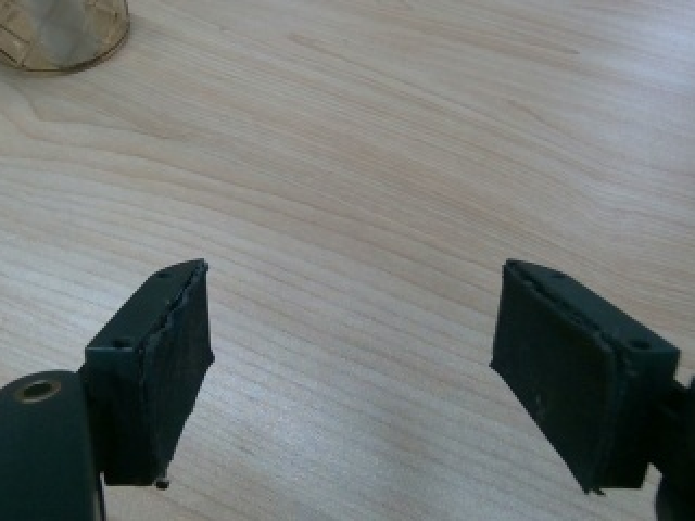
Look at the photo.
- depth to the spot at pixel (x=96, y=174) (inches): 7
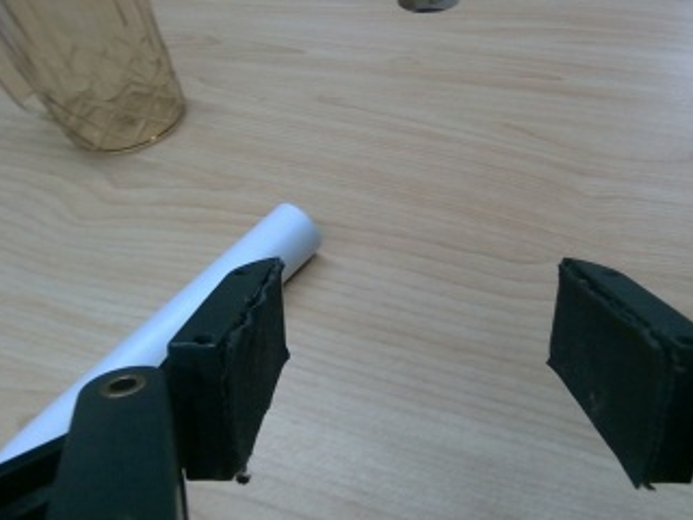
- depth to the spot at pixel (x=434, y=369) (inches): 7
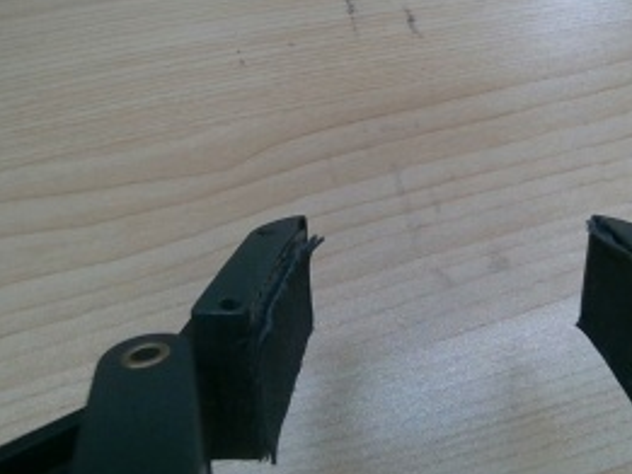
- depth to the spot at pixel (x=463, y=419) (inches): 5
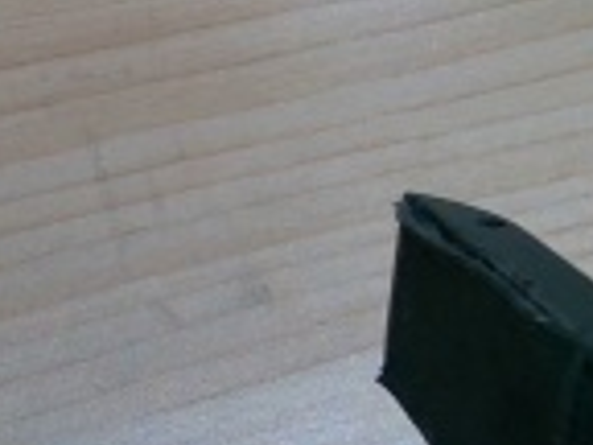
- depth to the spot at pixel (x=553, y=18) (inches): 8
